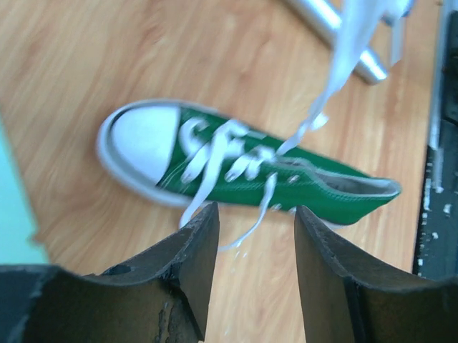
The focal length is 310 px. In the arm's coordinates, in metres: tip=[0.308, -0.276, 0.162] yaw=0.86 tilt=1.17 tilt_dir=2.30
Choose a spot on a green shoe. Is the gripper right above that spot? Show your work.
Green shoe: at (181, 153)
Going straight down, the gripper lands at: (206, 232)
Error right in the picture ≈ -0.032 m
Error up in the picture ≈ 0.058 m
Picture right, in the arm's axes = (cos(yaw), sin(yaw)) = (cos(0.86), sin(0.86)) = (0.652, 0.758)
Picture up, in the arm's axes = (-sin(yaw), cos(yaw)) = (-0.758, 0.652)
Move = error right × picture right + error up × picture up = -0.032 × (0.652, 0.758) + 0.058 × (-0.758, 0.652) = (-0.065, 0.014) m
Target = tip + move = (0.308, -0.276) + (-0.065, 0.014) = (0.243, -0.262) m
Length of the move = √((-0.065)² + 0.014²) = 0.066 m
Lined up (within 0.02 m)? 0.066 ≥ 0.02, so no
